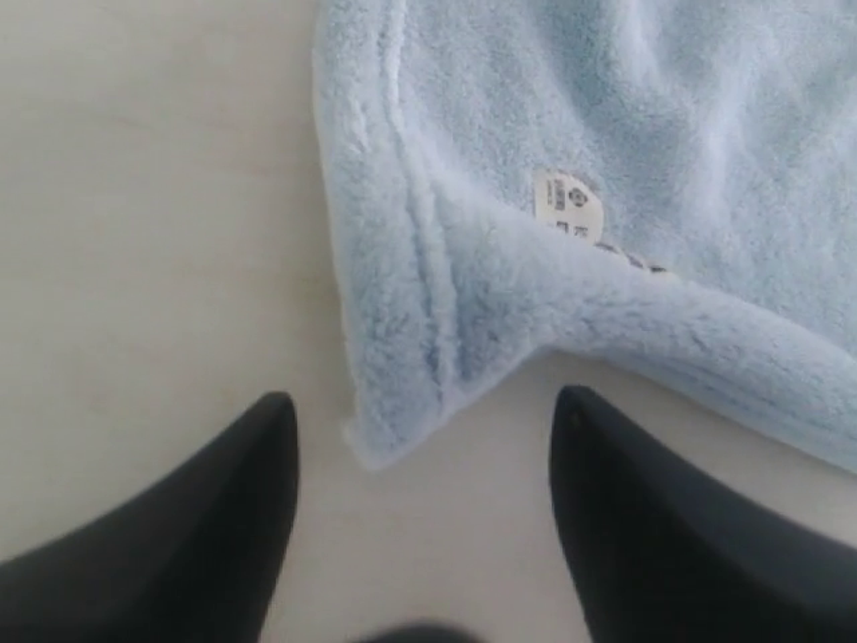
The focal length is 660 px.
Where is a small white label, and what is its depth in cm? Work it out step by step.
Position in the image: (569, 206)
Edges: (535, 188), (603, 219)
Span in pixels = sqrt((603 - 535)^2 + (219 - 188)^2) = 75 px
Physical span: about 2.2 cm
Depth = focal length * physical span / span in pixels = 660 * 2.2 / 75 = 19.4 cm
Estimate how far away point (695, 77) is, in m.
0.206
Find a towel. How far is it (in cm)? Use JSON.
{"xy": [613, 181], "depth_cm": 19.0}
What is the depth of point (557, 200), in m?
0.183
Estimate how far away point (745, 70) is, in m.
0.214
